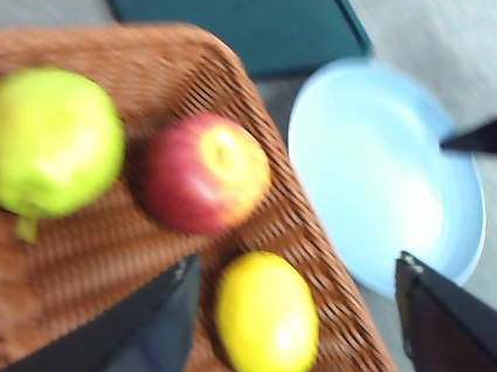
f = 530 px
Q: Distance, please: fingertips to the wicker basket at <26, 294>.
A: 7.9 inches
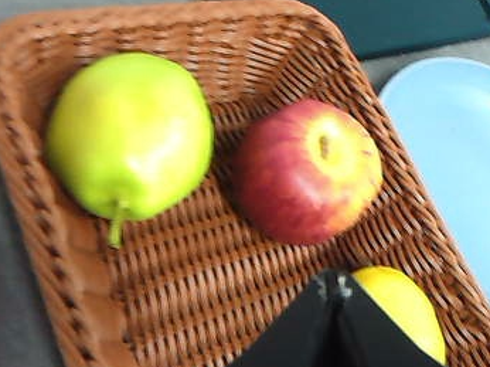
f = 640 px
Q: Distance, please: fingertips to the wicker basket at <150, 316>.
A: 7.9 inches
